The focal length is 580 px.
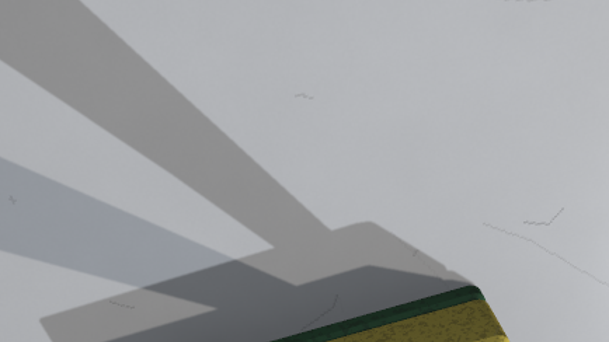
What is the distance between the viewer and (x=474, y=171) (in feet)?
0.483

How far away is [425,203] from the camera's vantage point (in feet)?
0.492

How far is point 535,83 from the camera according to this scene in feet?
0.458

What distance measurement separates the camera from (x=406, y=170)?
0.146 meters

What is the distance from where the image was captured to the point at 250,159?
0.144 meters

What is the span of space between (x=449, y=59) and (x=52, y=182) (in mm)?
101

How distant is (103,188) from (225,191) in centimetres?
3.1

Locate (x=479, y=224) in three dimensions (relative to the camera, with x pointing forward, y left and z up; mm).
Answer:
(153, -46, -14)

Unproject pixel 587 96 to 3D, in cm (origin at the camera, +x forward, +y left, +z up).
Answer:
(14.1, -6.7, 1.8)

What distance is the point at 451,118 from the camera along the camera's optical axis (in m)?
0.142

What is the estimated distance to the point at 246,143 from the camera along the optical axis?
0.467 ft

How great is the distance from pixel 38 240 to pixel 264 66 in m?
0.074

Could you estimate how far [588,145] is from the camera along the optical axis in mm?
146

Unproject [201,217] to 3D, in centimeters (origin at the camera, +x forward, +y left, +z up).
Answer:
(14.9, 2.7, -1.2)

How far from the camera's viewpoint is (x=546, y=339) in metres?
0.167
